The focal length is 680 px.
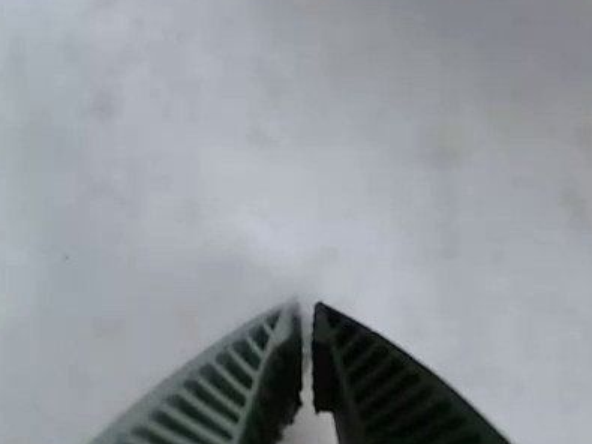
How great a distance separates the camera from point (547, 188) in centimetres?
13.6

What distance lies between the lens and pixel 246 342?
4.72 inches

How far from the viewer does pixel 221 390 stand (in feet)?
0.36

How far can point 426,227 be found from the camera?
0.14 metres

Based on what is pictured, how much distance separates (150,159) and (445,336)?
0.264 ft

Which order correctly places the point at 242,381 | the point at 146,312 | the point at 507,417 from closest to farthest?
the point at 242,381 → the point at 507,417 → the point at 146,312

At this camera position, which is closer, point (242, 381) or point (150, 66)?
point (242, 381)

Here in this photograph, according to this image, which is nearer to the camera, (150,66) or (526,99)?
(526,99)

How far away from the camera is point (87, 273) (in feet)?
0.55

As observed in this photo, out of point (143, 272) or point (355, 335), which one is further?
point (143, 272)

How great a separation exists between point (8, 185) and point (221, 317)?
0.07 meters

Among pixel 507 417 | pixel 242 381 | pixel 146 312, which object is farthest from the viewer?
pixel 146 312

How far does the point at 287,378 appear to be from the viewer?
0.12 meters

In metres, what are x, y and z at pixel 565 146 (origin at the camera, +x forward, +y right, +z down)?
(0.136, 0.056, -0.016)

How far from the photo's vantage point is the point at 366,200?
0.15 m

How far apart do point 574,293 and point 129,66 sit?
4.56 inches

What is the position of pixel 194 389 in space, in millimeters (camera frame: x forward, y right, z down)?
(108, -16, 26)

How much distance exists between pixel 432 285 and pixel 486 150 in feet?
0.10

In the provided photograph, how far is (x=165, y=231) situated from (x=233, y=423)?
70mm

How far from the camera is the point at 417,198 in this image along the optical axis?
0.14 metres

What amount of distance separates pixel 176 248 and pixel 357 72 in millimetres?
58

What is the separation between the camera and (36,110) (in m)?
0.18

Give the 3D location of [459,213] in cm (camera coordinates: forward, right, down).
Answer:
(14.1, 3.5, -0.2)
